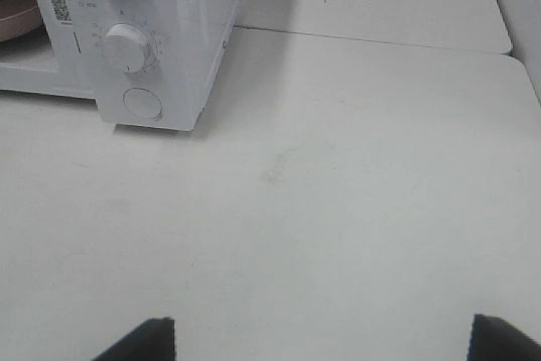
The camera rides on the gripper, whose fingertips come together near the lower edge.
Q: Left or right: where is the microwave at (161, 50) relative to the jaws?
A: Left
Q: Along the gripper's forward direction, how far do the fingertips have left to the microwave at (161, 50)? Roughly is fine.
A: 36 cm
Q: I'd like to know the vertical offset, gripper frame, from my fingers' line to the microwave at (161, 50). Roughly is fine.
A: 6 cm up
